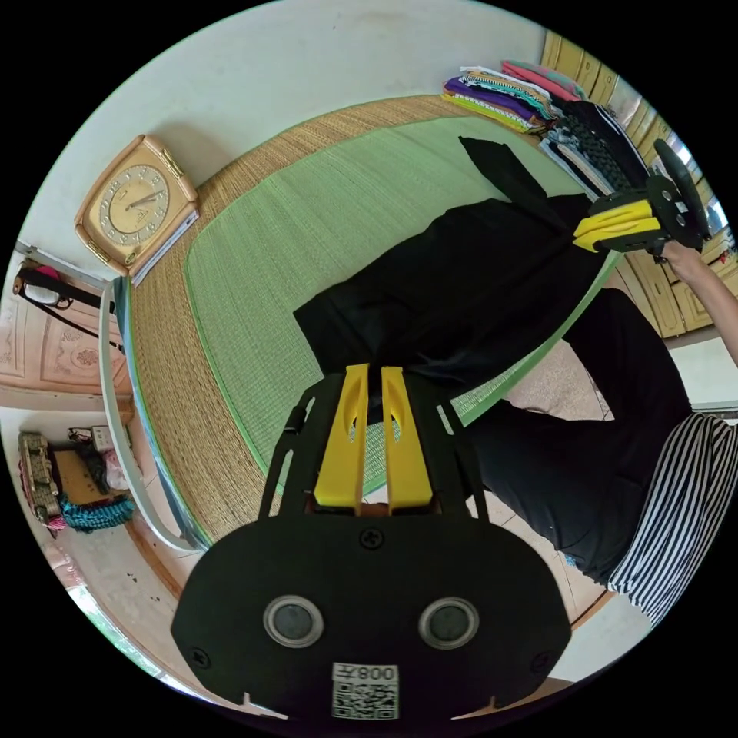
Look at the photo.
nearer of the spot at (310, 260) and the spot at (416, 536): The spot at (416, 536).
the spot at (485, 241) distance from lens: 30cm.
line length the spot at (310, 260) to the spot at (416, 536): 40cm.
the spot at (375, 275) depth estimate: 32cm.
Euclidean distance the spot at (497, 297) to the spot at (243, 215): 55cm.
